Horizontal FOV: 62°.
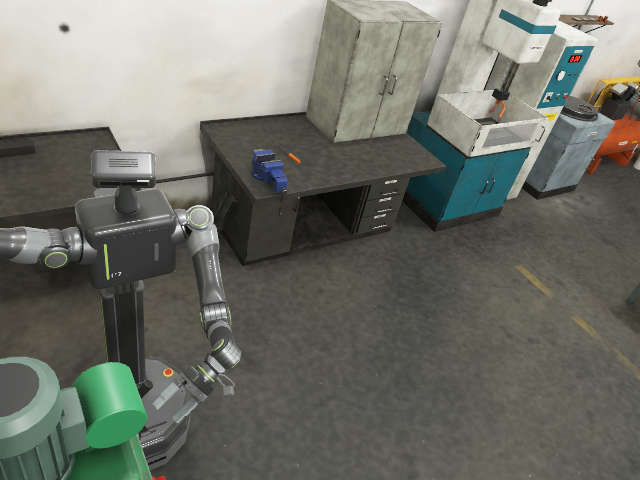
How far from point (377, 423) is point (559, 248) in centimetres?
261.5

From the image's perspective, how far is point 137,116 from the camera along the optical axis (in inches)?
131.21

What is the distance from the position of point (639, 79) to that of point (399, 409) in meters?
4.884

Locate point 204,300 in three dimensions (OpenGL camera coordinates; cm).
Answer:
(-37.9, -19.9, -173.5)

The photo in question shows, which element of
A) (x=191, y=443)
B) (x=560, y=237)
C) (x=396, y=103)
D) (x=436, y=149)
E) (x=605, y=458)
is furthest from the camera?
(x=560, y=237)

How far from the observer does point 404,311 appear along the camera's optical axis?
364.0 cm

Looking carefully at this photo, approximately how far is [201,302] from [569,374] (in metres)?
2.761

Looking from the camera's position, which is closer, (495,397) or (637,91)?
(495,397)

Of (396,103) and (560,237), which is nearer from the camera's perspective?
(396,103)

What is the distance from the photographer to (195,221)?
1.801m

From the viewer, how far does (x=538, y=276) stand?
4236 mm

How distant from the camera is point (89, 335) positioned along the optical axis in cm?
300.9

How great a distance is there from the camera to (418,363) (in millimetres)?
3308

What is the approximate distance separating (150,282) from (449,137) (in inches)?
96.66

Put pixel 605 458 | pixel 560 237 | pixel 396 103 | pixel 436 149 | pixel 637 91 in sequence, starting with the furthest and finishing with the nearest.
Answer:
pixel 637 91
pixel 560 237
pixel 436 149
pixel 396 103
pixel 605 458

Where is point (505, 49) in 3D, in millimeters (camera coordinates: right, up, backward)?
(1341, 1377, -3821)

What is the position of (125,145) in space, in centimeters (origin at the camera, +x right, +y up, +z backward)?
(-125.8, 61.1, -341.7)

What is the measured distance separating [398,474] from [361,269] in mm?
1540

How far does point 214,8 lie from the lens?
3.148 meters

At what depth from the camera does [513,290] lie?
4040 mm

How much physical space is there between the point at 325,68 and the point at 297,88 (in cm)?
33.5

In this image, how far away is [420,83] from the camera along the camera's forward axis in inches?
146.38

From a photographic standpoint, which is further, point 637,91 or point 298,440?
point 637,91
